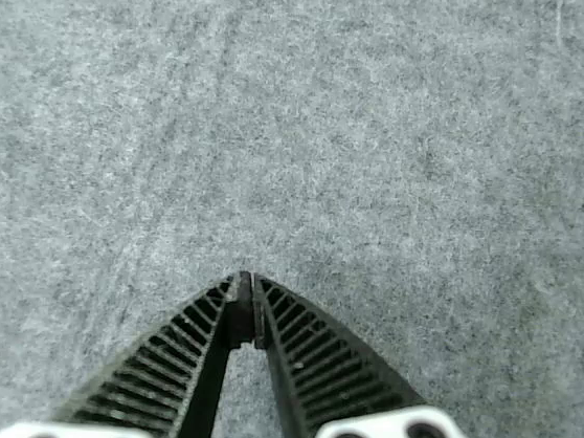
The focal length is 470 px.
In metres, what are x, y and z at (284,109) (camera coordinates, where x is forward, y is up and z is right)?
(0.163, 0.038, -0.003)

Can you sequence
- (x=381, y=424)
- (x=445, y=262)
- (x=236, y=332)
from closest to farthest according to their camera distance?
(x=381, y=424) → (x=236, y=332) → (x=445, y=262)

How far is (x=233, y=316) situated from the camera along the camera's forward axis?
0.387ft

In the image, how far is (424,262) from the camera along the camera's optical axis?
150 millimetres

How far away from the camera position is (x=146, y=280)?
5.97 inches

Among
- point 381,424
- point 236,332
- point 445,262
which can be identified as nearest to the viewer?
point 381,424

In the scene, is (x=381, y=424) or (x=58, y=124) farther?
(x=58, y=124)

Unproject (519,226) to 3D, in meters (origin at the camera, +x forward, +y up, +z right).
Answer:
(0.151, -0.002, 0.070)

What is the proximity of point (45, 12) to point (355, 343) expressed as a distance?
16.5 centimetres

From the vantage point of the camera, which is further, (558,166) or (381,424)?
(558,166)

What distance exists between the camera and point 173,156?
0.160 m

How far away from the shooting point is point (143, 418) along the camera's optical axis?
0.081m

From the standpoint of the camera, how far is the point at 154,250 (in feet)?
0.504

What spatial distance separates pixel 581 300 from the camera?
146 mm

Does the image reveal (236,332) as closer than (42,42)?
Yes

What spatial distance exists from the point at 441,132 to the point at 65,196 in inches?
5.01

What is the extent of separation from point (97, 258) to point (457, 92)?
131 millimetres

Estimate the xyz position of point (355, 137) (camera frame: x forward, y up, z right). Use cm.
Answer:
(15.9, 2.7, 2.1)

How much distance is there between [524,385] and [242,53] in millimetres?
138

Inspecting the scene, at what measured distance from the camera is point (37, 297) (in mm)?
152

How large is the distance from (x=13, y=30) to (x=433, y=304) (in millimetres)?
177

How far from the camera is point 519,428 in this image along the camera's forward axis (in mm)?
139

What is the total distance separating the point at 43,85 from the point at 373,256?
0.130 meters
